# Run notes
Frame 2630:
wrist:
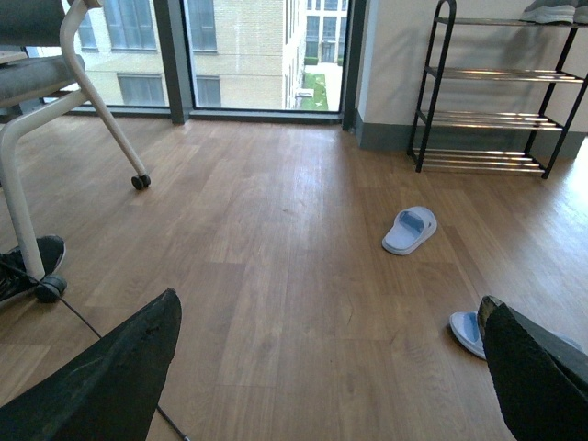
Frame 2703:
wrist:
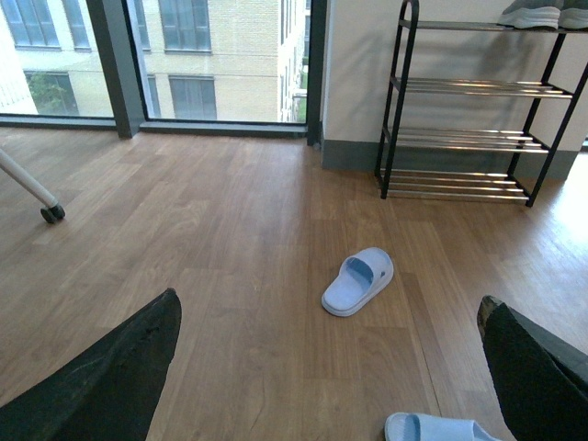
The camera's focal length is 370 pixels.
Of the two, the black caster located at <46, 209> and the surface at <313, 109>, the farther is the surface at <313, 109>.
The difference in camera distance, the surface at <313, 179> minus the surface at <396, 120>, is 18.6 cm.
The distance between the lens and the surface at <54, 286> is 79.5 cm.
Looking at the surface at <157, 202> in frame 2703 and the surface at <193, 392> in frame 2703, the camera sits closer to the surface at <193, 392> in frame 2703.
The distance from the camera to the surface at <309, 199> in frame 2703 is 116.4 cm.
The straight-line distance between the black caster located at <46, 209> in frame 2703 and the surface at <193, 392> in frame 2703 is 74.8 cm.
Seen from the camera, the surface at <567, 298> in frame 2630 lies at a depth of 79.6 cm.
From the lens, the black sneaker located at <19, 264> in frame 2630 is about 76.7 cm away.
